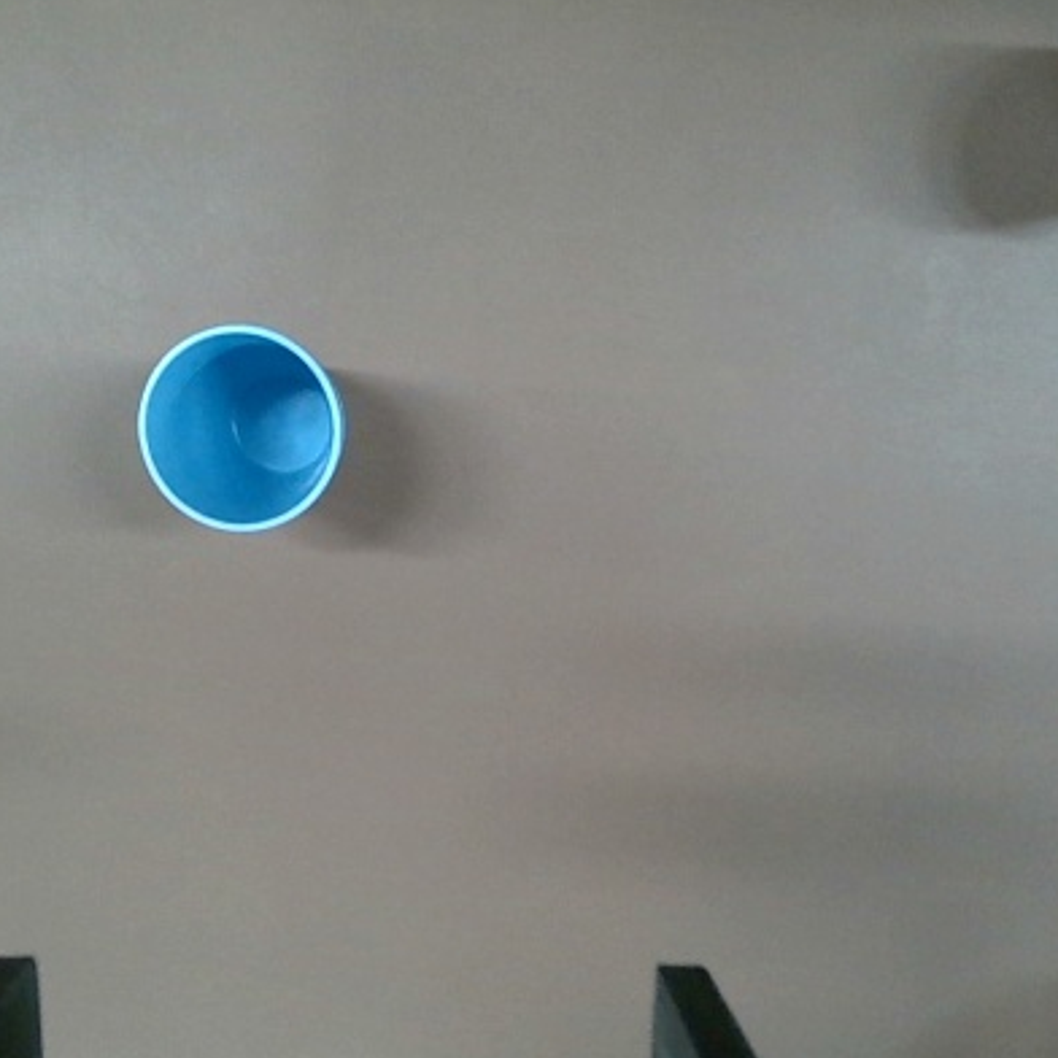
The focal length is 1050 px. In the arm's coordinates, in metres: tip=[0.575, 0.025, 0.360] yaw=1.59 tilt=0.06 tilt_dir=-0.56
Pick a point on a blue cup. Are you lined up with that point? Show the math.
Blue cup: pixel (241, 427)
Where the gripper would land: (422, 604)
Error right in the image ≈ -0.085 m
Error up in the image ≈ 0.089 m
Image right, in the arm's axes = (cos(yaw), sin(yaw)) = (cos(1.59), sin(1.59)) = (-0.019, 1.000)
Image up, in the arm's axes = (-sin(yaw), cos(yaw)) = (-1.000, -0.019)
Move = error right × image right + error up × image up = -0.085 × (-0.019, 1.000) + 0.089 × (-1.000, -0.019) = (-0.087, -0.087) m
Goal = tip + move = (0.575, 0.025) + (-0.087, -0.087) = (0.488, -0.062) m
Distance to move = √((-0.087)² + (-0.087)²) = 0.123 m
Lined up (within 0.02 m)? 0.123 ≥ 0.02, so no
